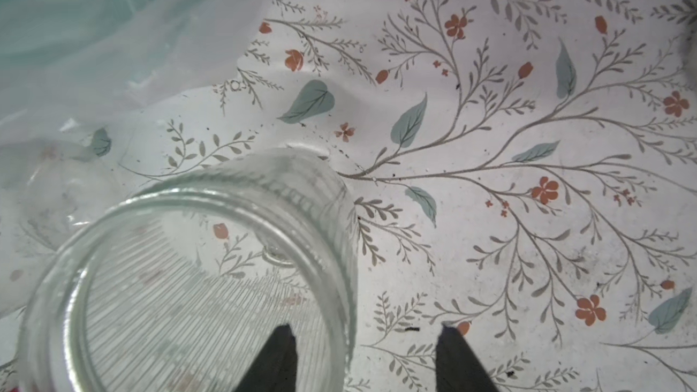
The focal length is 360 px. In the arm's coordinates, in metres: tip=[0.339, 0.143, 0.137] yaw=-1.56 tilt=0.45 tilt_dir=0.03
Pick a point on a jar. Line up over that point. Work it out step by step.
Jar: at (221, 257)
Where the gripper would land: (369, 230)
Gap right in the image ~ -0.089 m
Gap up in the image ~ -0.015 m
Image right, in the arm's axes = (cos(yaw), sin(yaw)) = (cos(-1.56), sin(-1.56)) = (0.011, -1.000)
Image up, in the arm's axes = (-sin(yaw), cos(yaw)) = (1.000, 0.011)
Move = gap right * image right + gap up * image up = -0.089 * (0.011, -1.000) + (-0.015) * (1.000, 0.011) = (-0.016, 0.089) m
Target = tip + move = (0.339, 0.143) + (-0.016, 0.089) = (0.323, 0.232) m
Distance to move = sqrt((-0.016)**2 + 0.089**2) = 0.090 m
Lined up to begin with (within 0.02 m)? 0.090 >= 0.02, so no
